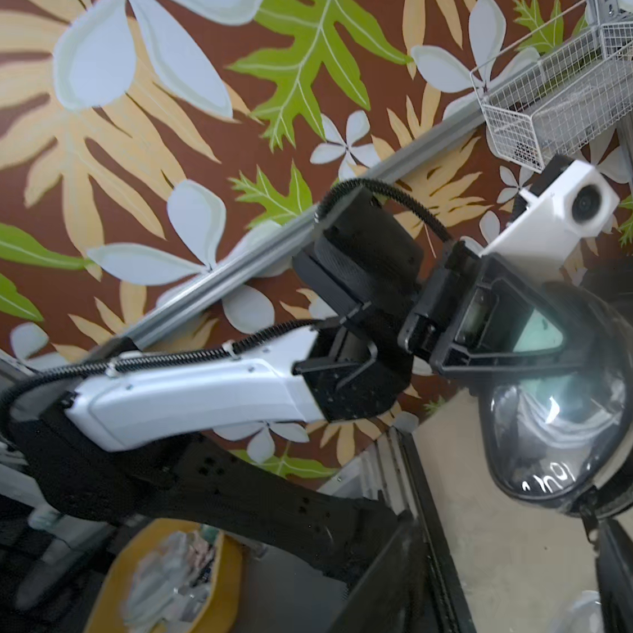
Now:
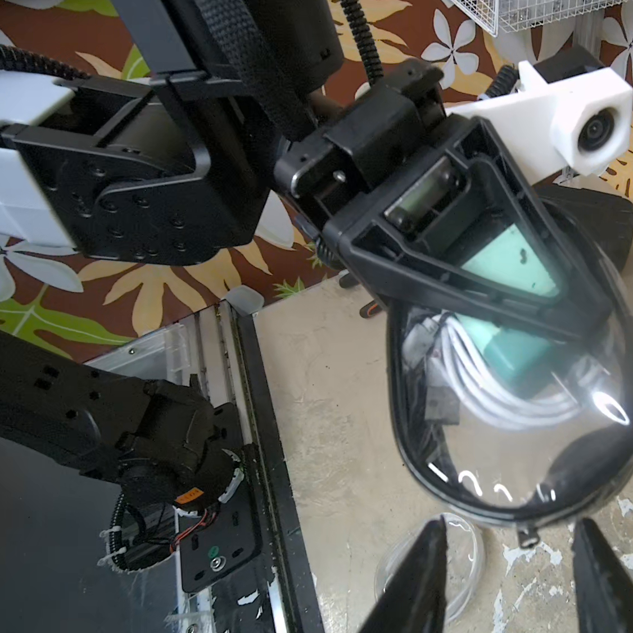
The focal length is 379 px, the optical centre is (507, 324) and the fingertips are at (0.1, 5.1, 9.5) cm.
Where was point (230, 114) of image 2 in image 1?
[383, 315]
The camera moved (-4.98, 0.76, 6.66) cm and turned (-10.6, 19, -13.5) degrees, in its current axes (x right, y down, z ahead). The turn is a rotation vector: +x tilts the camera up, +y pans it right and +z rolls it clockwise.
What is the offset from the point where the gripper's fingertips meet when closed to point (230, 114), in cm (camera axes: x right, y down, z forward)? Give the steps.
Match in image 1: (383, 315)
Lens distortion: small, but non-square pixels can throw off triangulation
Depth by eye: about 16.8 cm
Right of the camera: about -12.3 cm
Down from the camera: about -8.7 cm
From the fingertips = (right, down, depth) - fingertips = (-12.3, -8.7, 16.8) - (0.1, 5.1, 9.5) = (-12.4, -13.8, 7.3) cm
Between the fingers? no
